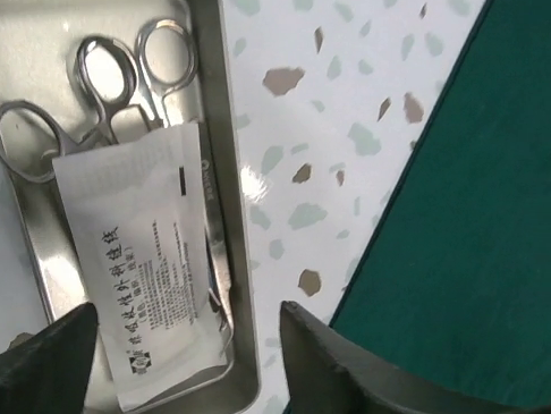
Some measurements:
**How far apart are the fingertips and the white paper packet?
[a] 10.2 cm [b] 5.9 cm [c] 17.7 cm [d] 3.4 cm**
b

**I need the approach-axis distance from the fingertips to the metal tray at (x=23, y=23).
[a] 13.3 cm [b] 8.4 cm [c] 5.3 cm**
b

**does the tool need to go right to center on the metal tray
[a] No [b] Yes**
a

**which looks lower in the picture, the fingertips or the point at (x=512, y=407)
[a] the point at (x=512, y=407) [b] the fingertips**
a

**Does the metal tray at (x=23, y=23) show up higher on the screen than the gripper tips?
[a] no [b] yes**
b

